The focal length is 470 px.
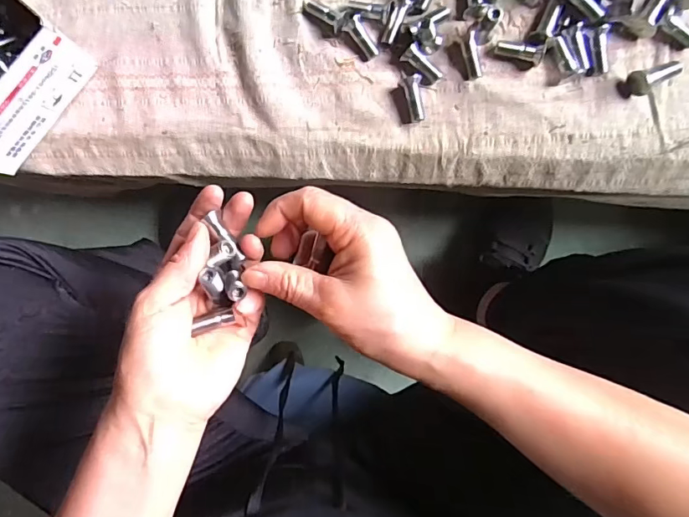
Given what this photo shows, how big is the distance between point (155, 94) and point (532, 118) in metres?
0.313

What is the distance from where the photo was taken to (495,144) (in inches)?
15.36

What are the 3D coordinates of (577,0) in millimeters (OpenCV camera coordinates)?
(174, -198, 367)

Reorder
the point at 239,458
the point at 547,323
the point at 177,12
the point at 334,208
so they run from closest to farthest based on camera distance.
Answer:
the point at 334,208
the point at 177,12
the point at 239,458
the point at 547,323

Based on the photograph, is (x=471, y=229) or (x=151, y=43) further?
(x=471, y=229)

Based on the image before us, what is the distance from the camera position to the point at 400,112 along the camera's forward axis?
38.4cm

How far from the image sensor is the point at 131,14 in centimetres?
37.3

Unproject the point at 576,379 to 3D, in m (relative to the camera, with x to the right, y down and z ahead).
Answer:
(0.118, 0.062, 0.269)

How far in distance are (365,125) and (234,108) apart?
0.112 m

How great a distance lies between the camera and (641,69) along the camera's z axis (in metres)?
0.384

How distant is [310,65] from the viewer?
38.1 cm

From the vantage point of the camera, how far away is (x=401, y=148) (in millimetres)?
387

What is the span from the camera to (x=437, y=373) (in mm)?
255

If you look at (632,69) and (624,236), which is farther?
(624,236)

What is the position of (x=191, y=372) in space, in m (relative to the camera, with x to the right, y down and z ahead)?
(-0.087, 0.063, 0.258)

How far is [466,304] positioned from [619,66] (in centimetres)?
36.2

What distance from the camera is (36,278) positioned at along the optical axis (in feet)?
1.153

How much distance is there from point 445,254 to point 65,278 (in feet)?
1.604

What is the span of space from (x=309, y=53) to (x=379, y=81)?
64 mm

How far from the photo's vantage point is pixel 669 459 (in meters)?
0.246

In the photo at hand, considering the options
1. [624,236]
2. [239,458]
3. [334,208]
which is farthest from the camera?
[624,236]

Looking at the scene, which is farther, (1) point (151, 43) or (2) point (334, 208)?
(1) point (151, 43)

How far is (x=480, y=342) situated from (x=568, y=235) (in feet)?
1.663
